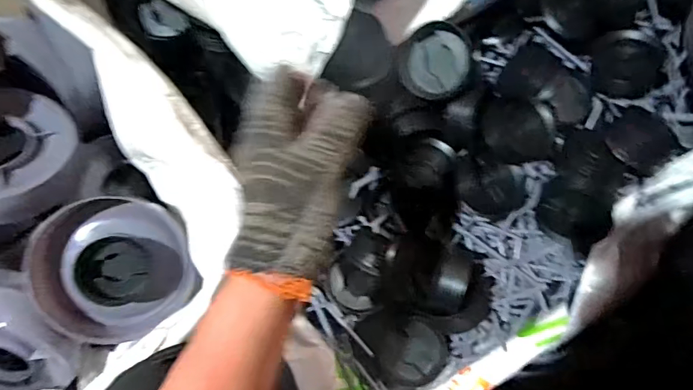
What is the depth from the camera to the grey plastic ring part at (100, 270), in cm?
55.1
